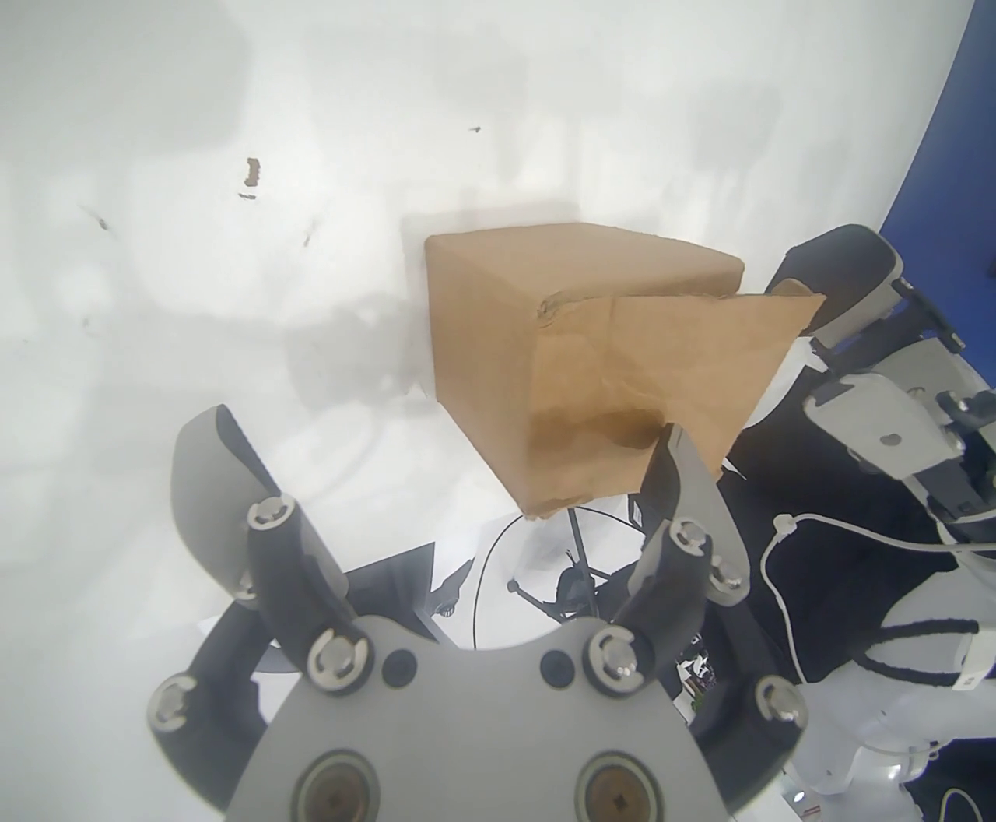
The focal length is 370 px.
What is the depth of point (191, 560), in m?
0.170
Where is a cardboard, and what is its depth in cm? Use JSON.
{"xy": [576, 338], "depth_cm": 9.2}
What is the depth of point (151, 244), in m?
0.105
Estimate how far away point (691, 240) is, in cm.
21.2
